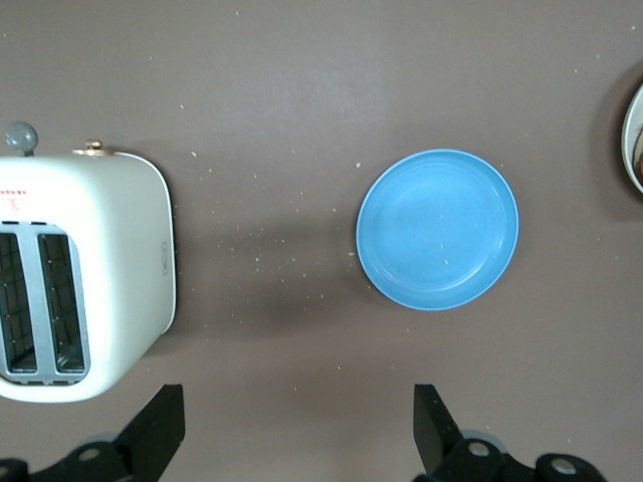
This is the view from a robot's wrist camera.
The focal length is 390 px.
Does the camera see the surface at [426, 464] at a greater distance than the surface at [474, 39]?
No
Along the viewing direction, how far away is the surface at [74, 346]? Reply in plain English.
The surface at [74, 346] sits about 37.0 cm away.
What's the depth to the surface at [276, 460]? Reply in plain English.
About 56.9 cm.
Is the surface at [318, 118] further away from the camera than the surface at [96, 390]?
Yes
